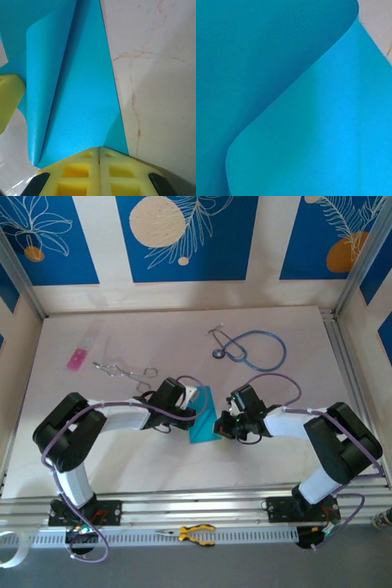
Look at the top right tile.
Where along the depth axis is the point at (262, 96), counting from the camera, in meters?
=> approx. 0.106 m
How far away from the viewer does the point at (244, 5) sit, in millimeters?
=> approx. 105 mm
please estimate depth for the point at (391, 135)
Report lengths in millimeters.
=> approx. 128 mm
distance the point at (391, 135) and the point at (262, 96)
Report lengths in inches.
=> approx. 1.8 in
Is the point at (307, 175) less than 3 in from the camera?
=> no
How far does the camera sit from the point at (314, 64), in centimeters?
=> approx. 11.5 cm
